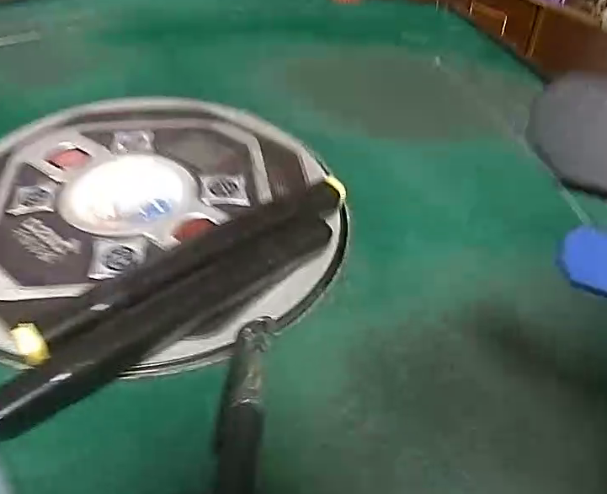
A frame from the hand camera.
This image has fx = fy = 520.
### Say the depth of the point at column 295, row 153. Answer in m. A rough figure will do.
The point at column 295, row 153 sits about 0.27 m away.

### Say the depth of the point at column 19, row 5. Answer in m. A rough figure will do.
The point at column 19, row 5 sits about 0.46 m away.

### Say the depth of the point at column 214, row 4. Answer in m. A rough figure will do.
The point at column 214, row 4 sits about 0.46 m away.

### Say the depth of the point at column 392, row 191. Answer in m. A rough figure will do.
The point at column 392, row 191 sits about 0.26 m away.

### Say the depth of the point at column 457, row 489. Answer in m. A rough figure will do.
The point at column 457, row 489 sits about 0.15 m away.

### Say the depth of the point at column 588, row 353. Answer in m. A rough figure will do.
The point at column 588, row 353 sits about 0.21 m away.

